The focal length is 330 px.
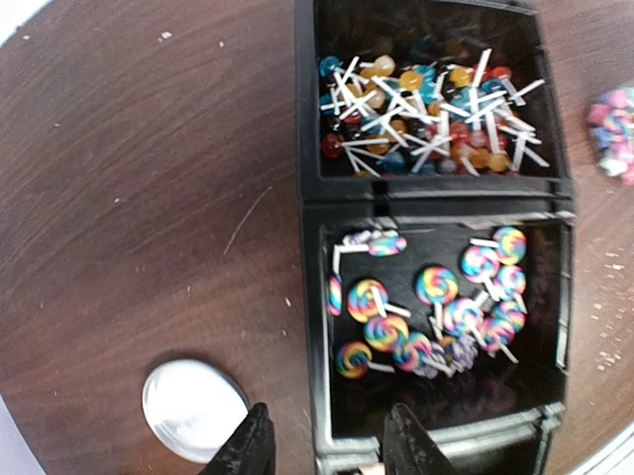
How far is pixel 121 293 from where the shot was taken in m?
0.22

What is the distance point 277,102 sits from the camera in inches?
8.57

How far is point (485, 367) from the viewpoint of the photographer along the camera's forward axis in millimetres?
207

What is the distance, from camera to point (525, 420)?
14.0cm

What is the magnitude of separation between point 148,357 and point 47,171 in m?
0.19

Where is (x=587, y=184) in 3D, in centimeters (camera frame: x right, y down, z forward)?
(21.9, -5.2, 21.5)

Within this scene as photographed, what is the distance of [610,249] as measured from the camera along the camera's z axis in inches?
8.48

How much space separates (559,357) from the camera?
0.567 ft

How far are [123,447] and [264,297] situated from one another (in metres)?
0.20

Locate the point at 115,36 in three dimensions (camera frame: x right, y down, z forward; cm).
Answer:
(-19.1, -19.3, 22.0)

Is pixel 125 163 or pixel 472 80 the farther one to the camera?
pixel 125 163

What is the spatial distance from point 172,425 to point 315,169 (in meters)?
0.23

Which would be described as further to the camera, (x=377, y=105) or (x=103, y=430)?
(x=103, y=430)

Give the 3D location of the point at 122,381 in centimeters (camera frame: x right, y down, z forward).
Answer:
(-16.5, 10.9, 22.3)

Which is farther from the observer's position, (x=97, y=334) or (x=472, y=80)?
(x=97, y=334)

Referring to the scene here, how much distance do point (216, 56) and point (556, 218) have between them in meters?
0.25

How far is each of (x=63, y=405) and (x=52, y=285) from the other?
117mm

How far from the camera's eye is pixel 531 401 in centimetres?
15.1

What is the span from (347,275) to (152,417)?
0.19 m

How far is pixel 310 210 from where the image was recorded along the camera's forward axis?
0.14m

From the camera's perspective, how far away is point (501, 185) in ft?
0.45
